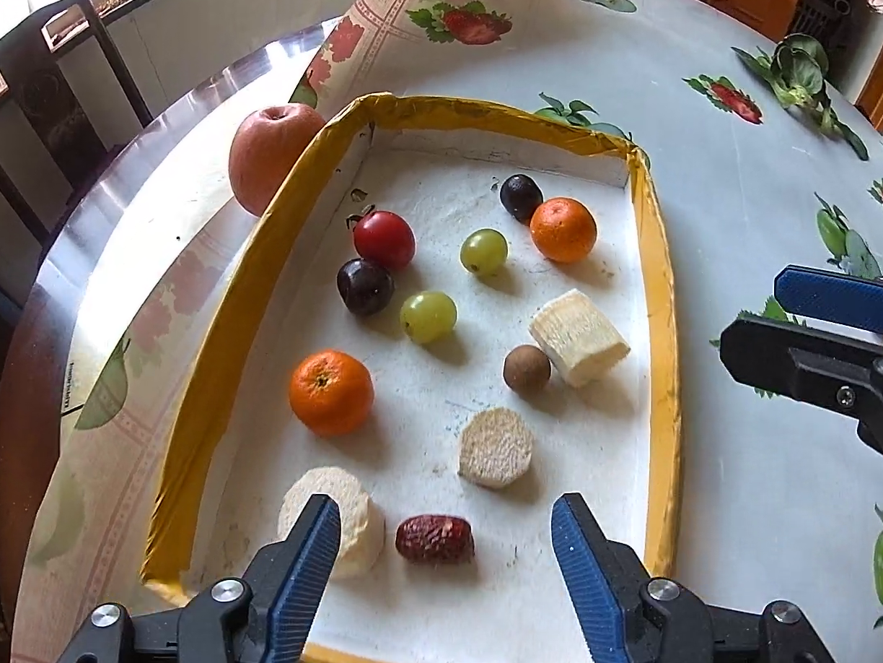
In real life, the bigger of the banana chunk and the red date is the banana chunk.
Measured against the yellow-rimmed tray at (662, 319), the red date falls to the left in the image.
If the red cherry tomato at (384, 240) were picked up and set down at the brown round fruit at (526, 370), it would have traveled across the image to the right.
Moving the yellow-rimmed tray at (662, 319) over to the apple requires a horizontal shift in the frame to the left.
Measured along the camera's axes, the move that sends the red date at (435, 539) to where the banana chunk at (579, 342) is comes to 5.9cm to the right, 7.5cm up and 2.0cm forward.
